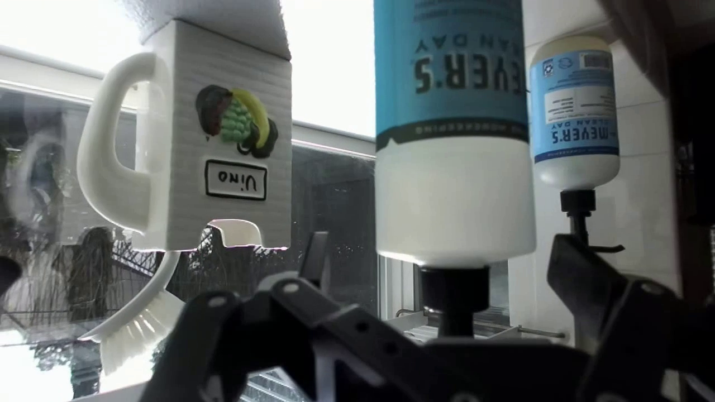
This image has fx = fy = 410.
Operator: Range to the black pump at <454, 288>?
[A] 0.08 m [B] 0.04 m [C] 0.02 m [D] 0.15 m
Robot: [D] 0.15 m
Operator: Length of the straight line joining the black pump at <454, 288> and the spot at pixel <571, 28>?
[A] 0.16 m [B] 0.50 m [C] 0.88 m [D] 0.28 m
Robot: [D] 0.28 m
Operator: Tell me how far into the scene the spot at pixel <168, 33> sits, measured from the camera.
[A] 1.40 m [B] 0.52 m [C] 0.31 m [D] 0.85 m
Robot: [C] 0.31 m
